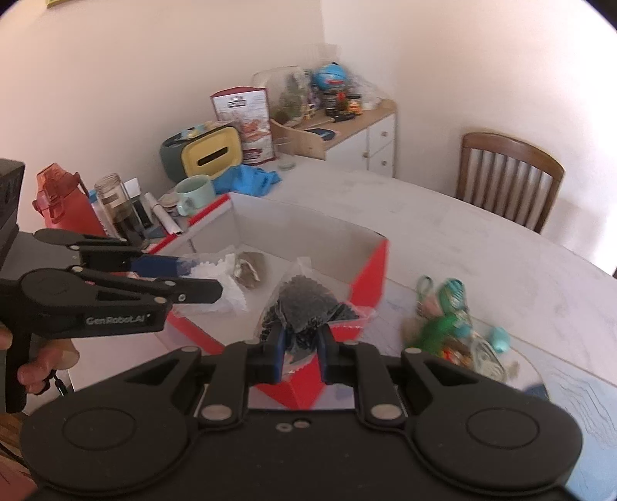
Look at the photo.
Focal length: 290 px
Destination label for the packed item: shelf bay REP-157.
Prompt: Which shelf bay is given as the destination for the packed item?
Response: The destination is shelf bay REP-157.

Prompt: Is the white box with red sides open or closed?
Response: Open

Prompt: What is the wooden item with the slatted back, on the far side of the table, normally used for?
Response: Sitting on

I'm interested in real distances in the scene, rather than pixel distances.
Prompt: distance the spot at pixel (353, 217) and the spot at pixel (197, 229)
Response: About 29.4 centimeters

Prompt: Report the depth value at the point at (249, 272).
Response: About 42.4 centimeters

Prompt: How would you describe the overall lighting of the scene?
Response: Bright and indoor

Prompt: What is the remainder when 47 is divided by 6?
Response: The remainder is 5.

